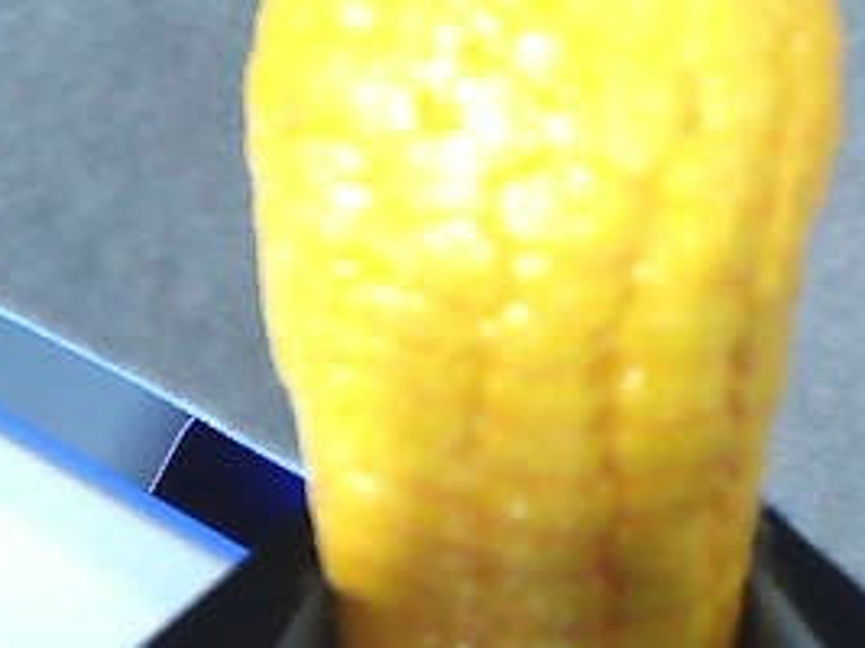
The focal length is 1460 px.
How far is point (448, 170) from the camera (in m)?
0.092
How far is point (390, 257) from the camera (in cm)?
9.5
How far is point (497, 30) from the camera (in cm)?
9.0
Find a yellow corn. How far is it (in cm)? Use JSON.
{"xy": [545, 322], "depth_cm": 9.5}
